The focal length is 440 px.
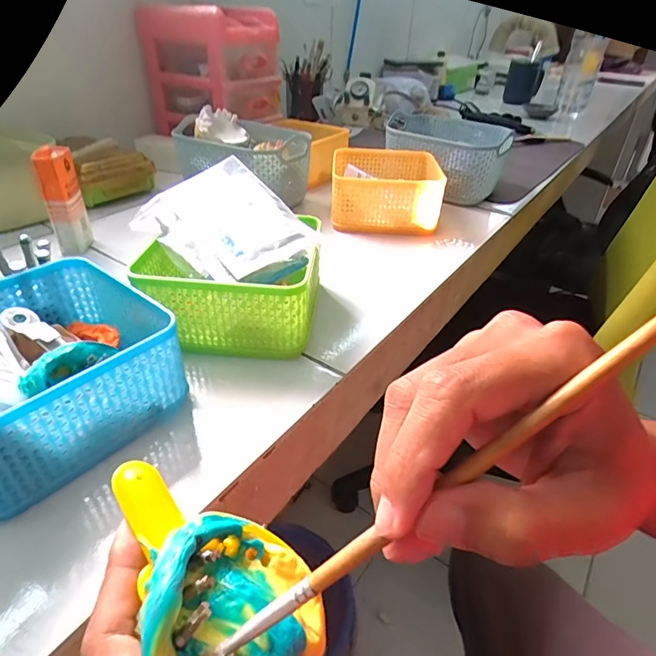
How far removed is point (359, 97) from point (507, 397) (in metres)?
0.97

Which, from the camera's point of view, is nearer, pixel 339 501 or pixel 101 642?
pixel 101 642

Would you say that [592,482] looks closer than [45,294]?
Yes

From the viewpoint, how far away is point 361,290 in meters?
0.58

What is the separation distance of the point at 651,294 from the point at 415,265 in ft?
0.86

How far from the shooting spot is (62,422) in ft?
0.74

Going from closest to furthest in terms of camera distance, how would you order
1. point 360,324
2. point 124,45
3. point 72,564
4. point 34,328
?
point 72,564, point 34,328, point 360,324, point 124,45

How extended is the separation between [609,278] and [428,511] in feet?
3.79

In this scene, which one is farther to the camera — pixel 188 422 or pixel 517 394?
pixel 188 422

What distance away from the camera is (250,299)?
305mm

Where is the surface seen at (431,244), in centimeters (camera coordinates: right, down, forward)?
(12.0, -9.7, 51.4)

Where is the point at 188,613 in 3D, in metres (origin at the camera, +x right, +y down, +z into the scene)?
(-0.047, 0.097, 0.150)

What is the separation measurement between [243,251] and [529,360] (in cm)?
24.9

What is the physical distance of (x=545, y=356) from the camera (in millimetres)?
131

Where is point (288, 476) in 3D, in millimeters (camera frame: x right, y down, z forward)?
(-28, 105, 313)

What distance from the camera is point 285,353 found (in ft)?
1.09

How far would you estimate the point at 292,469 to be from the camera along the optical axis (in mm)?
313

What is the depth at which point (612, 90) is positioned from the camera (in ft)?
5.53

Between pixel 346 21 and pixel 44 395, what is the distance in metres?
1.06

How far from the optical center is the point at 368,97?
0.94 m

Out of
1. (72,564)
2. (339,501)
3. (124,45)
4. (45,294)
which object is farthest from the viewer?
(339,501)

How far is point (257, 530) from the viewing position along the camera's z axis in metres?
0.18

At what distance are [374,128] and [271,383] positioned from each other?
0.80 meters
